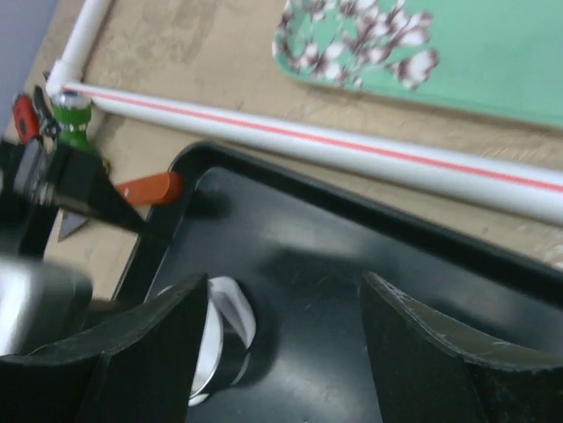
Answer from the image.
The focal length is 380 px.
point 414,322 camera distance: 92mm
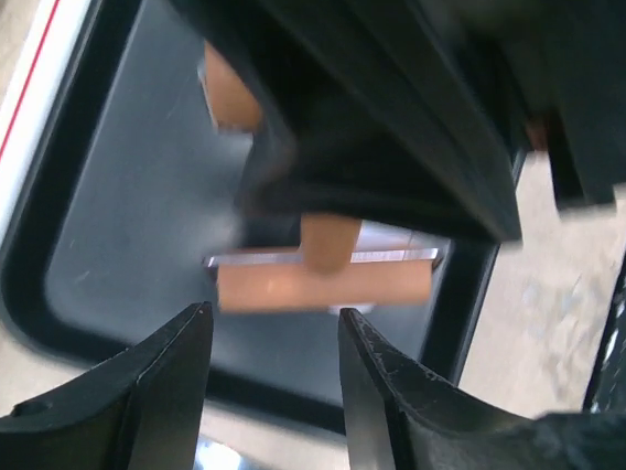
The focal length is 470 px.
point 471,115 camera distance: 79mm
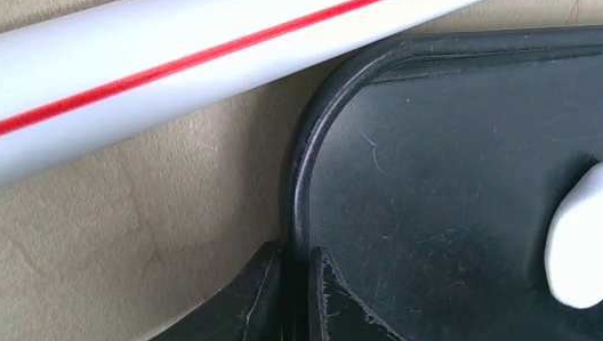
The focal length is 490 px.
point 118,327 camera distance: 134mm
